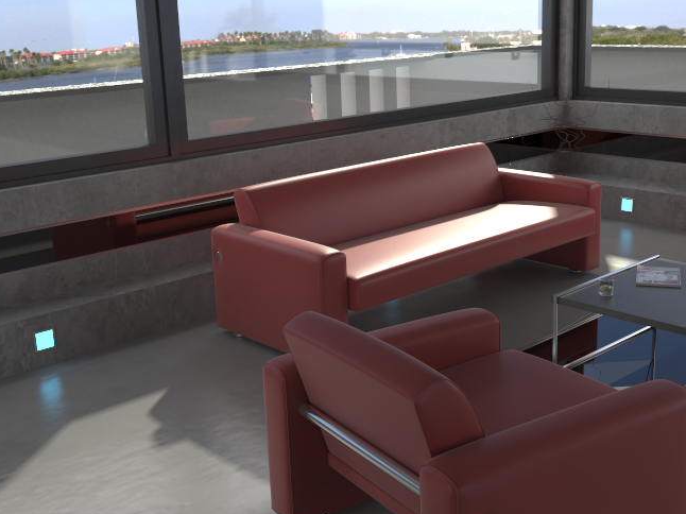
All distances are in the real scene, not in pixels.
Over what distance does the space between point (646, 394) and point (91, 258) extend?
12.3ft

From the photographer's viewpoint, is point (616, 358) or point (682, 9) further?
point (682, 9)

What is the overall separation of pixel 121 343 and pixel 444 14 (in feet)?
12.8

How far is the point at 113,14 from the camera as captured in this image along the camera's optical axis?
18.9 feet

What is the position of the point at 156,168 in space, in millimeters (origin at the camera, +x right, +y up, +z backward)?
(-1182, 563, -5992)

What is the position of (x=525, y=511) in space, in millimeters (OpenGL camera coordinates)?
(524, -731, -2714)

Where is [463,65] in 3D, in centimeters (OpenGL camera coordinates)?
(103, 164, -798)

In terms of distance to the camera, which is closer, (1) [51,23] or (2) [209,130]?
(1) [51,23]

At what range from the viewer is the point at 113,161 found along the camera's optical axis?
19.3 feet

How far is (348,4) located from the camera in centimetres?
702

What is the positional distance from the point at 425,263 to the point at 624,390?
2.32 m

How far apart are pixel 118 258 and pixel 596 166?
474 centimetres

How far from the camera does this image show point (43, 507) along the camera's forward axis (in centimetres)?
385

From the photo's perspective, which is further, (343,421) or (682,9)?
(682,9)

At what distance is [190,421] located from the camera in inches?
180

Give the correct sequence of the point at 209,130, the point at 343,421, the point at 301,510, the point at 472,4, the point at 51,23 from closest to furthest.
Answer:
1. the point at 343,421
2. the point at 301,510
3. the point at 51,23
4. the point at 209,130
5. the point at 472,4

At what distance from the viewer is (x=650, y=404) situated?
2989mm

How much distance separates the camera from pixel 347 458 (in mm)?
3395

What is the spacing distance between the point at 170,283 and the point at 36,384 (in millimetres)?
1071

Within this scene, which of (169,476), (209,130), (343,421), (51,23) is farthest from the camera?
(209,130)

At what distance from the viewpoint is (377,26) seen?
725cm

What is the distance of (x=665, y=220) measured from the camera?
7.85 m

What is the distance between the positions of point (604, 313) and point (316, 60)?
3.21 m
